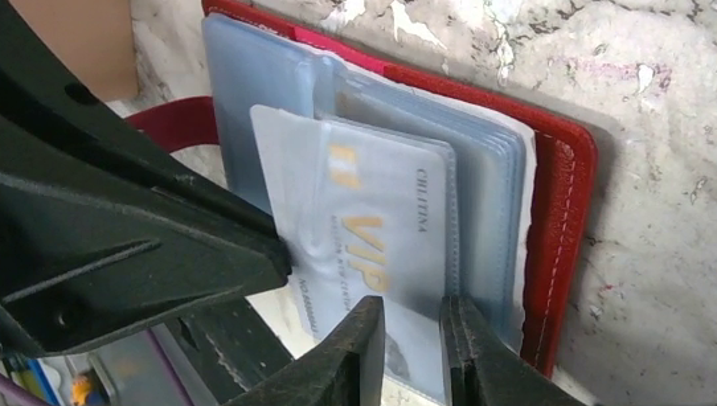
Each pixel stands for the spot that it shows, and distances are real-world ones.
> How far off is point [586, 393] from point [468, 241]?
roughly 1.9 inches
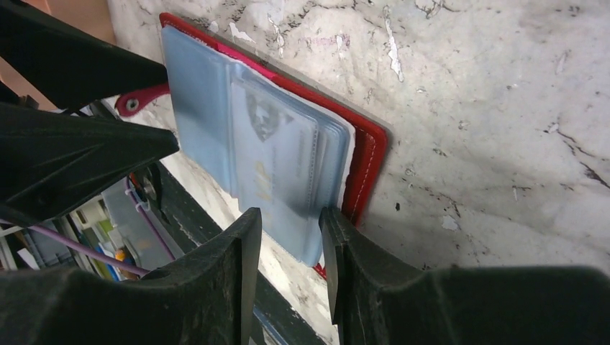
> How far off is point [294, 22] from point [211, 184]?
roughly 6.4 inches
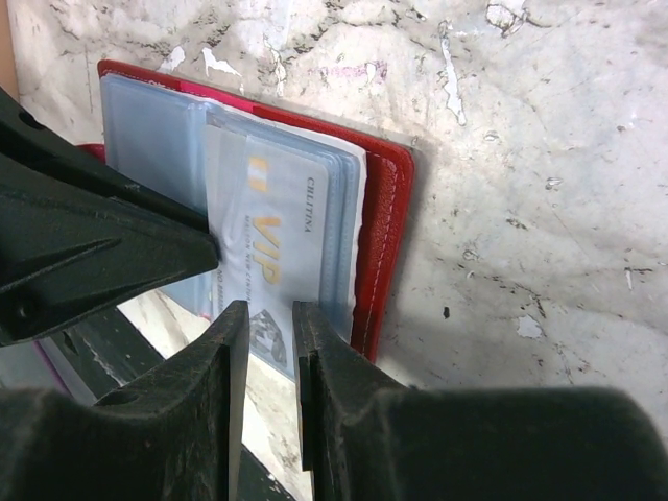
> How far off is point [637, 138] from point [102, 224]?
roughly 5.8 inches
